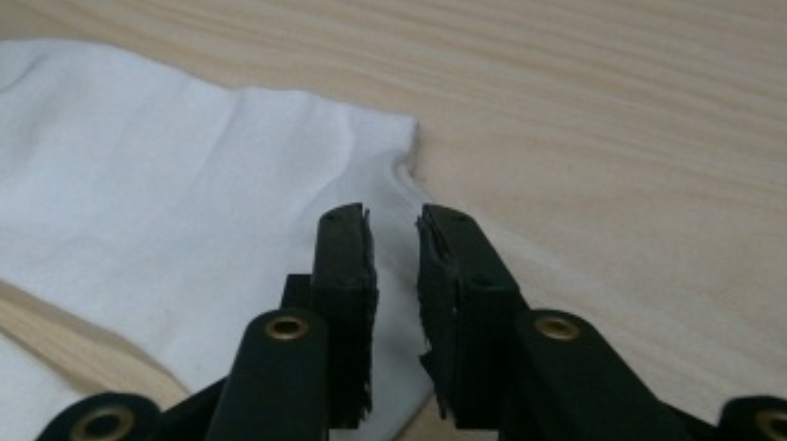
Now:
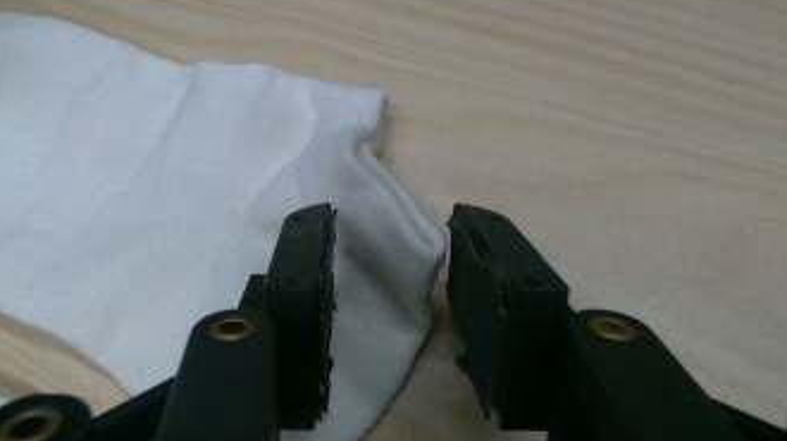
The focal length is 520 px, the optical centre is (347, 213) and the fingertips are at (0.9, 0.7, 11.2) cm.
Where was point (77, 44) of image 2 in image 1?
[131, 69]
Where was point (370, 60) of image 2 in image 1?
[402, 87]
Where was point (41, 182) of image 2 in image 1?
[101, 197]
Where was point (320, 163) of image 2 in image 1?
[361, 182]
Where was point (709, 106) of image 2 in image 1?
[715, 130]
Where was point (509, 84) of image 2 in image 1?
[530, 109]
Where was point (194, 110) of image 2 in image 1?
[241, 132]
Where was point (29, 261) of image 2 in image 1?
[94, 267]
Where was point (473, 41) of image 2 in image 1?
[496, 69]
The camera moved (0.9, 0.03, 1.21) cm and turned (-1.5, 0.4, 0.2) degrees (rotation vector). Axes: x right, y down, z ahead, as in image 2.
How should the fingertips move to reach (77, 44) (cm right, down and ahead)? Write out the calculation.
Match in image 1: (131, 69)
Lens distortion: small
Corrected for the turn = (131, 69) rotated by (1.5, -0.4, -0.2) degrees = (125, 55)
Disparity in x = 125 − 77 = 48 px
Pixels from centre = 125 − 347 = -222 px
Depth = (focal length × move right − pixels from centre × move ahead) ÷ disparity = (520 × 0.9 − (-222) × 1.21) ÷ 48 = (468 − (-268.62)) ÷ 48 = 736.62 ÷ 48 = 15.3 cm
Right of the camera = (x − centre x) × depth ÷ focal length = (77 − 347) × 15.3 ÷ 520 = -7.9 cm
Down from the camera = (y − centre y) × depth ÷ focal length = (44 − 213) × 15.3 ÷ 520 = -5.0 cm
Offset = (right, down, depth) − fingertips = (-7.9, -5.0, 15.3) − (0.9, 0.7, 11.2) = (-8.8, -5.7, 4.1) cm
If I closed now, would that point be between the fingertips? no
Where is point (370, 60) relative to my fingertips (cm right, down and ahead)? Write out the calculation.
Match in image 1: (402, 87)
Lens distortion: small
Corrected for the turn = (402, 87) rotated by (1.5, -0.4, -0.2) degrees = (398, 72)
Disparity in x = 398 − 370 = 28 px
Pixels from centre = 398 − 347 = 51 px
Depth = (focal length × move right − pixels from centre × move ahead) ÷ disparity = (520 × 0.9 − 51 × 1.21) ÷ 28 = (468 − 61.71) ÷ 28 = 406.29 ÷ 28 = 14.5 cm
Right of the camera = (x − centre x) × depth ÷ focal length = (370 − 347) × 14.5 ÷ 520 = 0.6 cm
Down from the camera = (y − centre y) × depth ÷ focal length = (60 − 213) × 14.5 ÷ 520 = -4.3 cm
Offset = (right, down, depth) − fingertips = (0.6, -4.3, 14.5) − (0.9, 0.7, 11.2) = (-0.3, -5.0, 3.3) cm
If I closed now, would that point be between the fingertips? no
